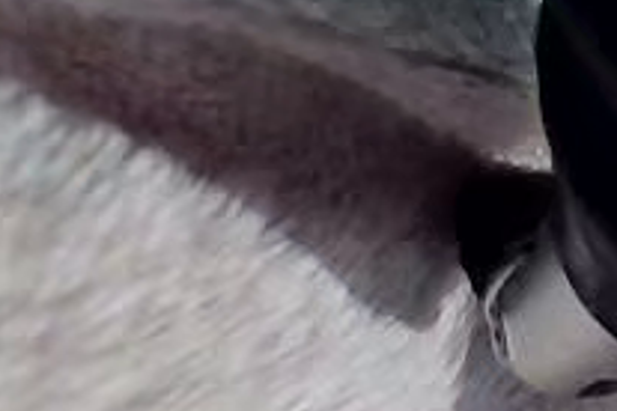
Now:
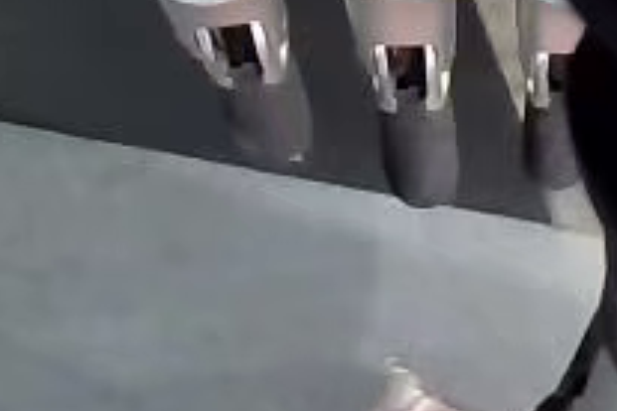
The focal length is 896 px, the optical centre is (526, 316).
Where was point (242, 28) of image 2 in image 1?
moved
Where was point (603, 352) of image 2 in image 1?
on the gripper
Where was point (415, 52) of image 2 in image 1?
moved
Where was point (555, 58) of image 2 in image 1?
moved
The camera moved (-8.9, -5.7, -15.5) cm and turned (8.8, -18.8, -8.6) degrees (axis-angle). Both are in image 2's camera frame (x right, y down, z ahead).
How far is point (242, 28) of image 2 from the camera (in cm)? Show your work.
Same point in image 1: it moved, so can't triangulate
Depth by eye ~ 14.5 cm
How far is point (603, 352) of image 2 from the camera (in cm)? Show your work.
Same point in image 1: it moves with the camera, so can't triangulate
Depth by eye ~ 9.3 cm
